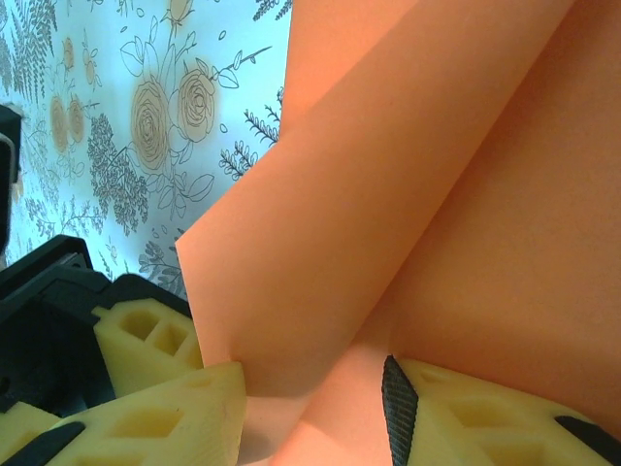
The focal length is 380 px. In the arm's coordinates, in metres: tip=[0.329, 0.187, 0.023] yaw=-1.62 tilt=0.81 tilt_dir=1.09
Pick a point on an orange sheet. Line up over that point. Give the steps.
Orange sheet: pixel (324, 220)
Going straight down, the gripper lands at: (319, 376)
Gap right in the picture ≈ 0.010 m
Gap up in the picture ≈ 0.041 m
Picture right, in the arm's axes = (cos(yaw), sin(yaw)) = (cos(-1.62), sin(-1.62)) = (-0.049, -0.999)
Picture up, in the arm's axes = (-sin(yaw), cos(yaw)) = (0.999, -0.049)
Move = gap right × picture right + gap up × picture up = 0.010 × (-0.049, -0.999) + 0.041 × (0.999, -0.049) = (0.040, -0.012) m
Target = tip + move = (0.329, 0.187) + (0.040, -0.012) = (0.369, 0.175) m
Distance to move = √(0.040² + (-0.012)²) = 0.042 m
Lined up already (within 0.02 m)? 0.042 ≥ 0.02, so no
